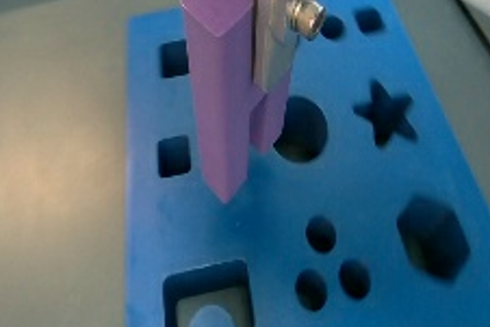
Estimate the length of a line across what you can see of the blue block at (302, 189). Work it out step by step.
Real size ≈ 22.3 cm
Edge pixels: (130, 220), (465, 161)
Size in the image = √((465 − 130)² + (220 − 161)²) = 340 px
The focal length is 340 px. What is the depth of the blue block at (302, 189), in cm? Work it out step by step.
Distance from the camera = focal length × real size ÷ size in the image = 340 × 22.3 ÷ 340 = 22.3 cm
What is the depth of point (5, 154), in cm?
29.4
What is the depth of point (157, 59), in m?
0.270
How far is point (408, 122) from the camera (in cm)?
24.0
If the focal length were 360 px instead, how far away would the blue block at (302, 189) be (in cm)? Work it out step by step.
Distance from the camera = focal length × real size ÷ size in the image = 360 × 22.3 ÷ 340 = 23.6 cm
